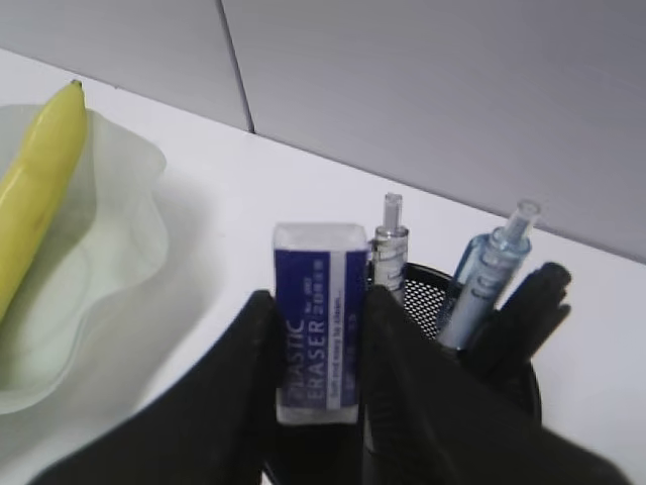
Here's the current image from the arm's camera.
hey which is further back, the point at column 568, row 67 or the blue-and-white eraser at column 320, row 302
The point at column 568, row 67
